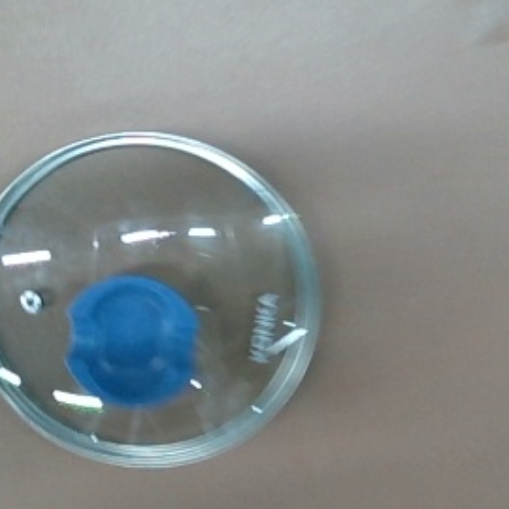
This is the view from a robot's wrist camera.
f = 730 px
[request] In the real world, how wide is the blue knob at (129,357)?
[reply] 0.055 m.
